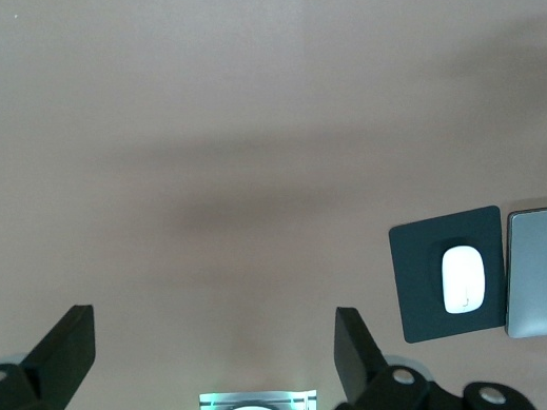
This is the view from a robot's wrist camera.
Operator: i wonder if the white mouse near <462, 261> is wider than 0.03m
Robot: yes
Operator: What's the depth to the white mouse near <462, 261> in meters?
Robot: 0.590m
